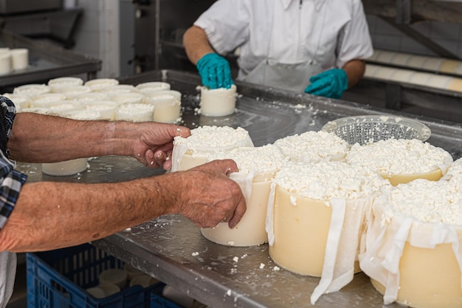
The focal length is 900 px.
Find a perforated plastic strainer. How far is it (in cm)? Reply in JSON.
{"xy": [377, 128], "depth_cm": 208.0}
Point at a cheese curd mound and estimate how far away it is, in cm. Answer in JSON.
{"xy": [330, 181], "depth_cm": 156.1}
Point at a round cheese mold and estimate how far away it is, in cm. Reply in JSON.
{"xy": [320, 219], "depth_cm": 153.3}
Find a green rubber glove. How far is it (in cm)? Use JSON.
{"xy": [328, 83], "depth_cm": 255.1}
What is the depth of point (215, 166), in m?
1.624
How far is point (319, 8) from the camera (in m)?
2.710
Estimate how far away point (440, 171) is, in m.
1.686
